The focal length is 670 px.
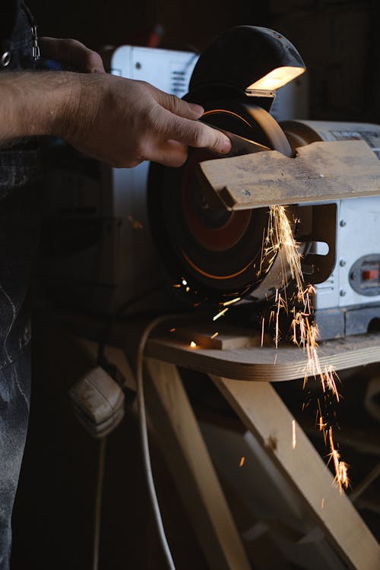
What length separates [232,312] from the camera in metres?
1.15

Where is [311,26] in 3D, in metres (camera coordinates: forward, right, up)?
(1.66, 0.30, 0.64)

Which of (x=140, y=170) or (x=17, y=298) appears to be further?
(x=140, y=170)

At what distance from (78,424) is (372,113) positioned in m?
1.06

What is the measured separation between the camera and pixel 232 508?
68.0 inches

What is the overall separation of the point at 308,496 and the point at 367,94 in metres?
0.99

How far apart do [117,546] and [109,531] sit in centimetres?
4

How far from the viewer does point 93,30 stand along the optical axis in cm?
167

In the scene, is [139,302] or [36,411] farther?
[36,411]

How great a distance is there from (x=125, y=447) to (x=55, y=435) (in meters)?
0.21

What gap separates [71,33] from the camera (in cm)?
163

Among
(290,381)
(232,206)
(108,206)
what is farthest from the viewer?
(290,381)

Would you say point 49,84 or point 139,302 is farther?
point 139,302

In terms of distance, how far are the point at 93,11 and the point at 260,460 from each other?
115 cm

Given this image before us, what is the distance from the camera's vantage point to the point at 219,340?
3.42ft

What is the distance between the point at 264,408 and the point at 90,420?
0.32 m

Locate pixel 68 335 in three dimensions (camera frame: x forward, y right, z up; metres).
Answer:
(1.56, -0.28, -0.12)

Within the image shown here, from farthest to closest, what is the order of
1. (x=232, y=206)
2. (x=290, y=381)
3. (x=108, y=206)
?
(x=290, y=381) > (x=108, y=206) > (x=232, y=206)

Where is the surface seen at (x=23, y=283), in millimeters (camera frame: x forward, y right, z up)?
(991, -246, 2)

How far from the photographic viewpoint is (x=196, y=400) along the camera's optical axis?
1.69 m

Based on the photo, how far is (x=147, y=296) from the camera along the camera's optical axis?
1.32 meters

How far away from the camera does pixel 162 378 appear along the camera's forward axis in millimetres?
1245

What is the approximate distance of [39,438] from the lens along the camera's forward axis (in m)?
1.80
